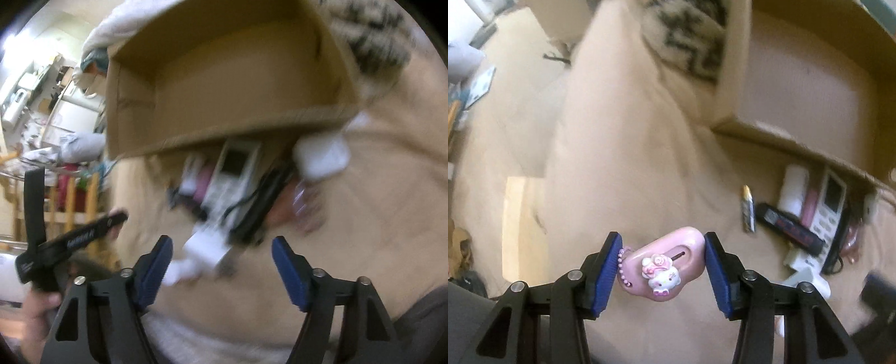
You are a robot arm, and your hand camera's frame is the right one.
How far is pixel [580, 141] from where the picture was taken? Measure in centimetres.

20.1 centimetres.

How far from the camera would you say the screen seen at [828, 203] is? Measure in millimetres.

180 millimetres.

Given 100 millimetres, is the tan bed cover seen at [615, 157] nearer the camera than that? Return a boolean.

False

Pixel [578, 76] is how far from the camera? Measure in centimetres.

22.4 centimetres.

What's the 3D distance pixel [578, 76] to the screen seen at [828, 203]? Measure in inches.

13.7 inches.

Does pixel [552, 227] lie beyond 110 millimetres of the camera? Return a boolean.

True

